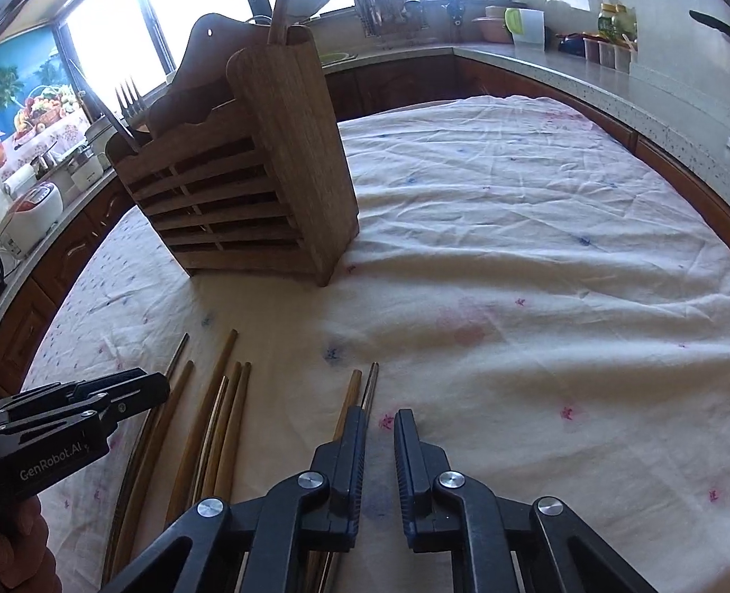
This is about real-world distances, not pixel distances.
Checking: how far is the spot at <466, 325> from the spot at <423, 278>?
39 millimetres
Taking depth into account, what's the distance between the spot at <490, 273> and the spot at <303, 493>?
142 millimetres
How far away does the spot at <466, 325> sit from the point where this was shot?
148 millimetres
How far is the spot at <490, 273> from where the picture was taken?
167 millimetres
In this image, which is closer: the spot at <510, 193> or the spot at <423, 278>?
the spot at <423, 278>
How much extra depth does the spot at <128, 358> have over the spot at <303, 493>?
127 millimetres
